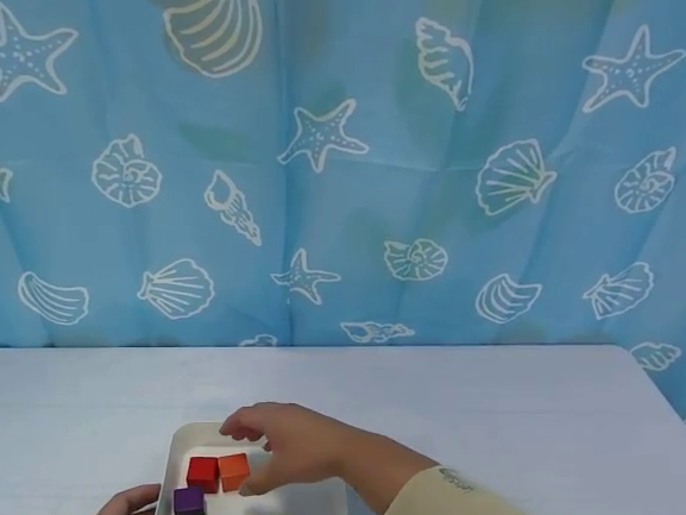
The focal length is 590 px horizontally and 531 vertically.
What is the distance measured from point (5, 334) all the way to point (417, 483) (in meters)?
0.593

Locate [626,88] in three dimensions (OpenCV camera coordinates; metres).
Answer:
(0.297, -0.195, 0.660)

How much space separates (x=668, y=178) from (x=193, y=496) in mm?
675

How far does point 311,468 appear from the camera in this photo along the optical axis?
502 millimetres

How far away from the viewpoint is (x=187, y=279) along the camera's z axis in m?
0.742

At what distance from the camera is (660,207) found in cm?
76.6

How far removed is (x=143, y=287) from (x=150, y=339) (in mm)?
102

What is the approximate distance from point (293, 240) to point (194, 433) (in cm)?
27.9

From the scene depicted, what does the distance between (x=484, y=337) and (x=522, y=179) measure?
0.263m

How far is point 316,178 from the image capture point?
67.9 cm

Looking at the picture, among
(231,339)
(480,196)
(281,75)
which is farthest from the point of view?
(231,339)

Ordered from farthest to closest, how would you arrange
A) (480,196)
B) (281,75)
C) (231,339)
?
(231,339), (480,196), (281,75)

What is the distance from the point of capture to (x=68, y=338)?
766 mm

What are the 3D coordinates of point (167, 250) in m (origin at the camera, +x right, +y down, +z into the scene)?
(-0.215, -0.009, 0.714)

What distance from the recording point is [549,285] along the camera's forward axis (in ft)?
2.667

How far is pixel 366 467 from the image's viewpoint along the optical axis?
0.477m

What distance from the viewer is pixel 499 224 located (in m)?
0.734

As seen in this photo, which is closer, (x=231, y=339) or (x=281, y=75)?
(x=281, y=75)

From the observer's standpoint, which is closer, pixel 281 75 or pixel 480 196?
pixel 281 75

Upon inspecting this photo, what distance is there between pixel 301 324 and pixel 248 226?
184 millimetres

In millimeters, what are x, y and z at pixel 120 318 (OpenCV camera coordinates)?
(-295, 89, 760)

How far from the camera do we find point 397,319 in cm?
81.0
